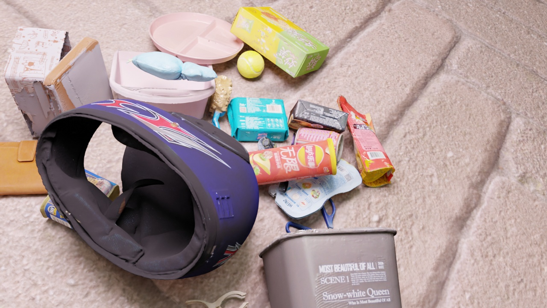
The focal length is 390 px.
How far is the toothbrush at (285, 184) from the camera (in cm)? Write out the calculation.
Opposite edges: (294, 132), (282, 192)
Actual span parallel to the image plane ≈ 13.0 cm
Apparent span = √((294 − 282)² + (192 − 132)²) = 61 px
Depth = focal length × actual span / apparent span = 390 × 13.0 / 61 = 83.1 cm
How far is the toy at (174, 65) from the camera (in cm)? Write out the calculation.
Opposite edges: (135, 55), (210, 80)
Actual span parallel to the image plane ≈ 15.2 cm
Apparent span = √((210 − 135)² + (80 − 55)²) = 79 px
Depth = focal length × actual span / apparent span = 390 × 15.2 / 79 = 75.0 cm
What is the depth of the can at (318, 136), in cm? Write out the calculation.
Opposite edges: (295, 132), (342, 150)
Actual span parallel to the image plane ≈ 10.9 cm
Apparent span = √((342 − 295)² + (150 − 132)²) = 50 px
Depth = focal length × actual span / apparent span = 390 × 10.9 / 50 = 85.0 cm
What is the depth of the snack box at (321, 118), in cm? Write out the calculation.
Opposite edges: (290, 112), (345, 127)
Actual span parallel to the image plane ≈ 13.0 cm
Apparent span = √((345 − 290)² + (127 − 112)²) = 57 px
Depth = focal length × actual span / apparent span = 390 × 13.0 / 57 = 88.9 cm
